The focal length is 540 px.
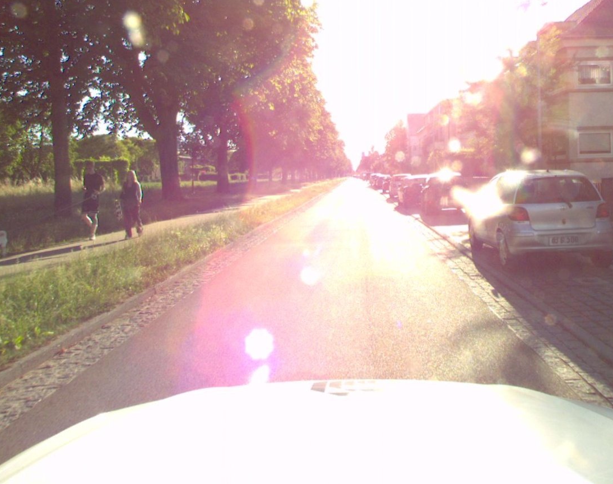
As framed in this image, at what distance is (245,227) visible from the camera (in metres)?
14.8

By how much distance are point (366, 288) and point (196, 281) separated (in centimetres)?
260

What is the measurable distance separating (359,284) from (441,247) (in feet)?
12.8

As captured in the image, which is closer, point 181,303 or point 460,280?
point 181,303

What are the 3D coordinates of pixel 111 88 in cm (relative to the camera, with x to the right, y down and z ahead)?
(-832, -661, 2354)

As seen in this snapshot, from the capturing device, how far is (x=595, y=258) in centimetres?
812

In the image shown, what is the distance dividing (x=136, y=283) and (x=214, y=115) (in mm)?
26399

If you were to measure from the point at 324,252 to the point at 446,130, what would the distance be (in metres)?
48.7

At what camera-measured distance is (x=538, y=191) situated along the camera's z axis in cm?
785

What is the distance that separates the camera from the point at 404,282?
24.7ft

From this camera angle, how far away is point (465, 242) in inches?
445

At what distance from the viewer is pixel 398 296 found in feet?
22.2

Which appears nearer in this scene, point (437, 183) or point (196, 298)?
point (196, 298)

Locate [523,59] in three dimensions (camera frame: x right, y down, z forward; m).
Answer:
(9.73, -8.04, 22.78)

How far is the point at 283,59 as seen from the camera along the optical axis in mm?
20226

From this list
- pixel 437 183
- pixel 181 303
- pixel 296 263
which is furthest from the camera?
pixel 437 183

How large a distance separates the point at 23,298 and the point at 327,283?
3.61 meters

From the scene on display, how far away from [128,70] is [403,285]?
2020 cm

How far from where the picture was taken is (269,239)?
13074mm

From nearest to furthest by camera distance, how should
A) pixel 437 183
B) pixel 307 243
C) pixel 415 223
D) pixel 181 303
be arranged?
pixel 181 303, pixel 307 243, pixel 415 223, pixel 437 183

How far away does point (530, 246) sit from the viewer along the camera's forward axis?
7787 mm

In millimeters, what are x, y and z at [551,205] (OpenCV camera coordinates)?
(3620, -521, 7720)

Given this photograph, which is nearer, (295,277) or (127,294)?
(127,294)
